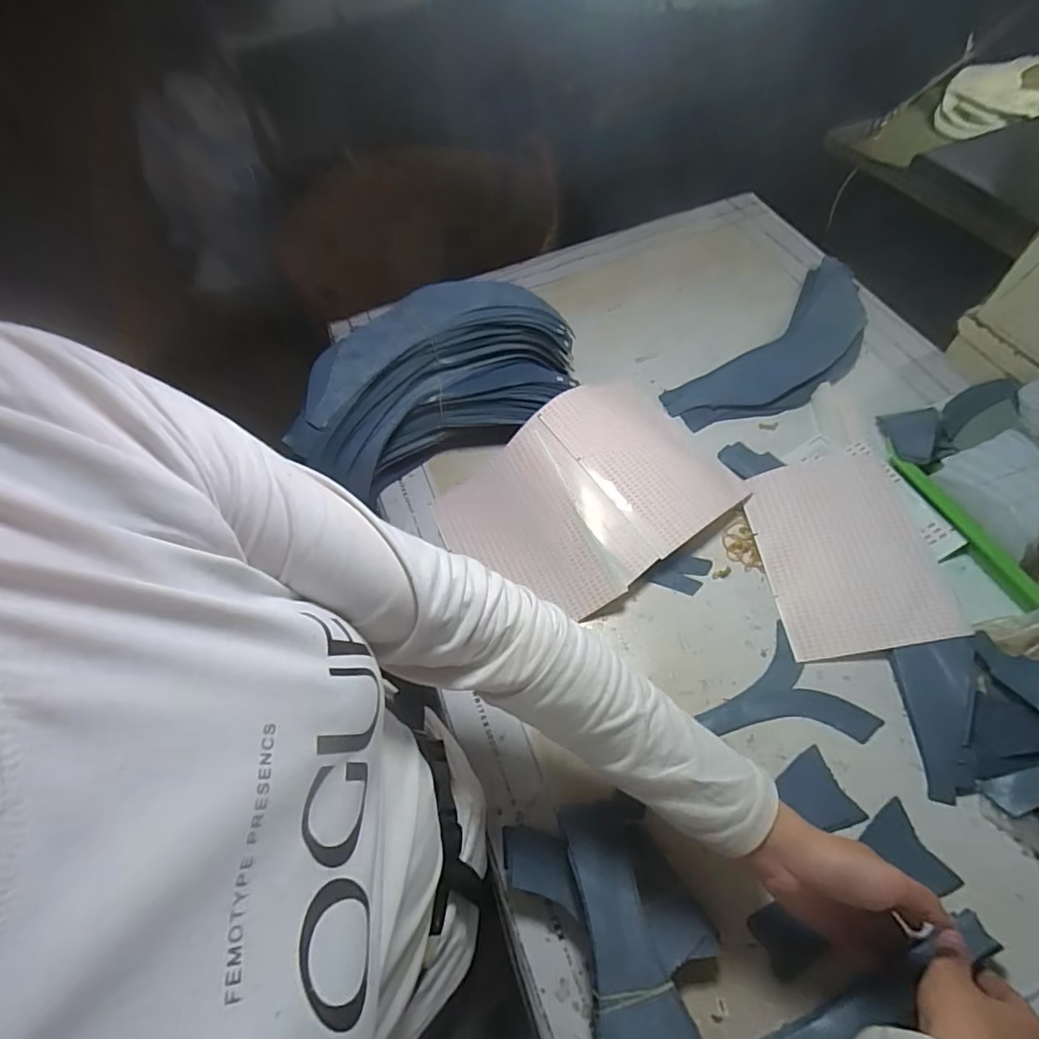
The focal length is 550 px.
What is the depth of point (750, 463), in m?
0.610
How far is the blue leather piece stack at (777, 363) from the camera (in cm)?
69.5
